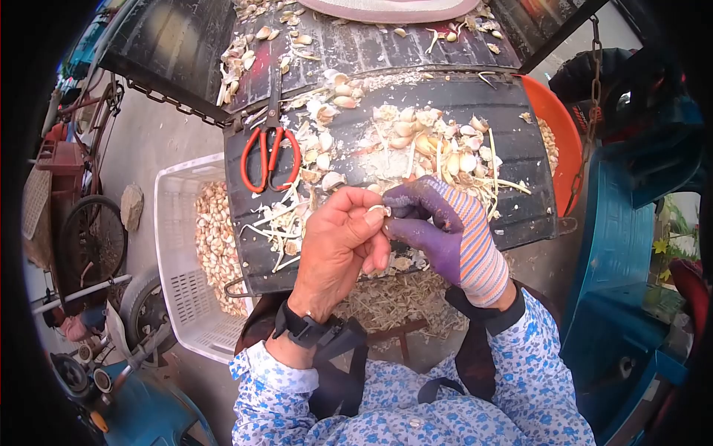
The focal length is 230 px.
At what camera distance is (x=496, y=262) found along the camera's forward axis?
184mm

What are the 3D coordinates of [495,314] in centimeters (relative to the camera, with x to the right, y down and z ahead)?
(12.7, 8.8, 19.3)

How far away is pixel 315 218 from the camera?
8.64 inches

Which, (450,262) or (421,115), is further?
(421,115)

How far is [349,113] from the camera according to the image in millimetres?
300

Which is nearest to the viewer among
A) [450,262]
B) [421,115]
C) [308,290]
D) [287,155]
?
[450,262]

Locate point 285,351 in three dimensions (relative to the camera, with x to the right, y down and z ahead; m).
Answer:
(-0.091, 0.133, 0.206)

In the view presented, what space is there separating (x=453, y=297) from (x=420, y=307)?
0.485 metres

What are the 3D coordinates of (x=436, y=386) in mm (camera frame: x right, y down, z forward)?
(108, 257, 293)

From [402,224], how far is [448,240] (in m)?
0.048

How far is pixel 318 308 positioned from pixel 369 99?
11.10 inches

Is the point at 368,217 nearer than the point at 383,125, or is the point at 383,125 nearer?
the point at 368,217

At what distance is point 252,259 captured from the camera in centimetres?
32.1

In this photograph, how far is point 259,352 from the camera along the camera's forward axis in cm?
21.7

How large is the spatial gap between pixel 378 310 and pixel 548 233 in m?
0.542

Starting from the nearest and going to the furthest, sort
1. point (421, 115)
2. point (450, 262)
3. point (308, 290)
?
point (450, 262)
point (308, 290)
point (421, 115)

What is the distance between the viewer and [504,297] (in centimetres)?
18.7

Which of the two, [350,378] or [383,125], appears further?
[350,378]

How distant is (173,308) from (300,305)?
0.604 m

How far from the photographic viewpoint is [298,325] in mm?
208

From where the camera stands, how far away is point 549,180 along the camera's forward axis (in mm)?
296

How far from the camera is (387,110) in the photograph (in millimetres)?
289

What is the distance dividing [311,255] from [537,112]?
36.93 inches
